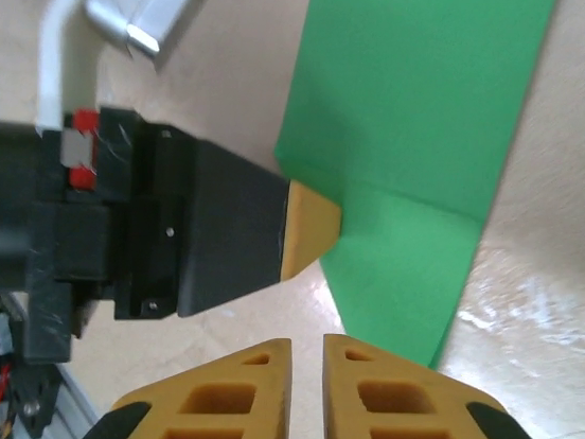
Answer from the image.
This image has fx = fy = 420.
1. What's the as-the-crow-flies distance from the point at (414, 437) to the point at (351, 205)?
[a] 12.0 centimeters
[b] 20.9 centimeters
[a]
2. Compared to the point at (475, 240), how much farther from the lens is the point at (351, 205)?
[a] 3.0 centimeters
[b] 5.1 centimeters
[a]
3. Which sits in front relative to the camera, the point at (414, 437) or the point at (460, 142)?
[a] the point at (414, 437)
[b] the point at (460, 142)
[a]
4. Distance of the point at (379, 245) from the lens?
[a] 30.1 centimeters
[b] 5.1 centimeters
[c] 16.6 centimeters
[d] 9.2 centimeters
[c]
